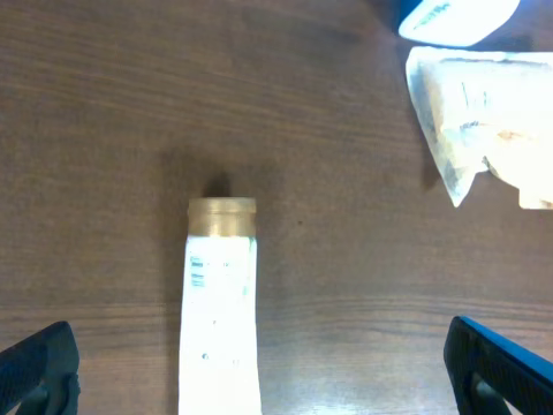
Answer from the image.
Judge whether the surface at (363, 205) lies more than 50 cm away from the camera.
no
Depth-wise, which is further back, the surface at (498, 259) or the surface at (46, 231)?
surface at (498, 259)
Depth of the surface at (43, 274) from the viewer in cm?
24.9
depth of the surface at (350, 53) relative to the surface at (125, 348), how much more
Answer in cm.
7.2
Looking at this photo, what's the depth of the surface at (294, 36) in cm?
31.9
